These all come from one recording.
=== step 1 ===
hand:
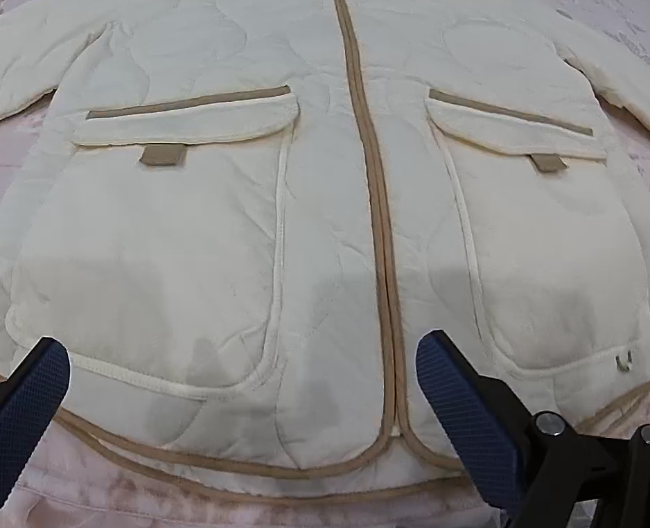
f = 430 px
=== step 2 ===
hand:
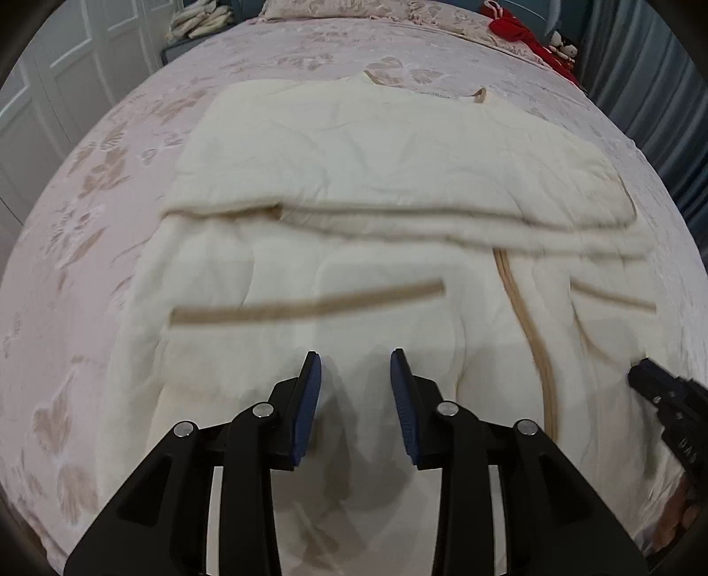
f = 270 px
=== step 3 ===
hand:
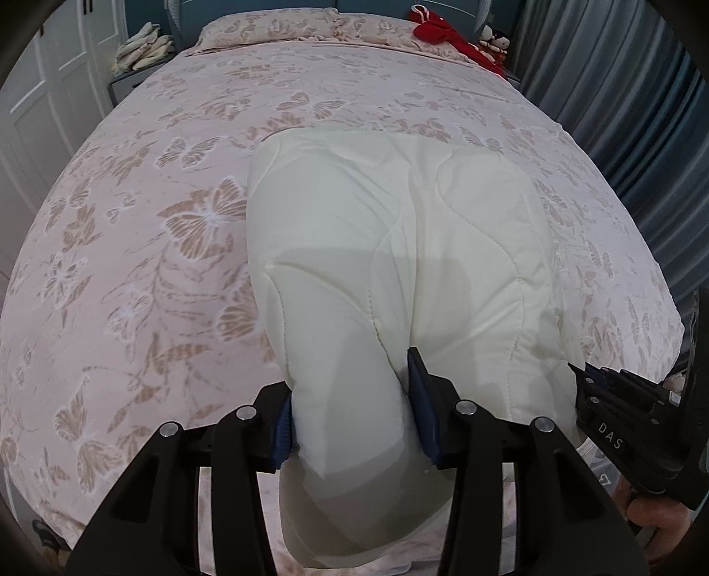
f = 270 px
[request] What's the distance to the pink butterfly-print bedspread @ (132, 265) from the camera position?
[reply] 26.3 centimeters
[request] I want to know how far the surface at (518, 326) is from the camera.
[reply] 13.1 centimeters
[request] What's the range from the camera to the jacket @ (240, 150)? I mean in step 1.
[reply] 26.3 centimeters
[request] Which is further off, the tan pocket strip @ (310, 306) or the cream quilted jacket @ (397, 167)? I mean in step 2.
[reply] the cream quilted jacket
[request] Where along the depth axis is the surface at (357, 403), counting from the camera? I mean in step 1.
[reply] 20.6 centimeters
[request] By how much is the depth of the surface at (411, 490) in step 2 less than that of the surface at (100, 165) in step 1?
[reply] 15.3 centimeters
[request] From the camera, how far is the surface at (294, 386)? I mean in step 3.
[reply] 10.7 centimeters
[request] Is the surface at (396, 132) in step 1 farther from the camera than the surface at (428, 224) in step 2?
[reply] yes
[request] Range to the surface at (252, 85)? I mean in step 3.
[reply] 53.1 centimeters
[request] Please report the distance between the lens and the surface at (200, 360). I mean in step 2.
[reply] 11.8 centimeters
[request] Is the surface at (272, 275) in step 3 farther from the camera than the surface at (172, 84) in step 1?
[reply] no
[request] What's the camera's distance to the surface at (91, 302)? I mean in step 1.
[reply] 20.3 centimeters
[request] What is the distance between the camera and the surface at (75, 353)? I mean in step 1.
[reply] 19.5 centimeters
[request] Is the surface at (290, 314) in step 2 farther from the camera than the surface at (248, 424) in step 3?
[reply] yes
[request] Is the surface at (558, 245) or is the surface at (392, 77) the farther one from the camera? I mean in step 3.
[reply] the surface at (392, 77)
